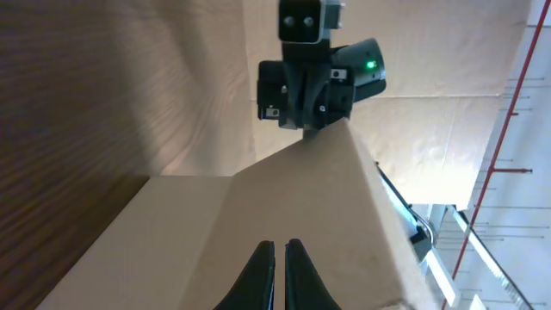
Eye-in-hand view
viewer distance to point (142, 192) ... 0.299 m
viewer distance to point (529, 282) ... 3.166 m
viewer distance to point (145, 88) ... 0.315 m
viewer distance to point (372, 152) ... 0.955 m
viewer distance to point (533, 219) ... 3.195 m
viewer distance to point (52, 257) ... 0.198 m
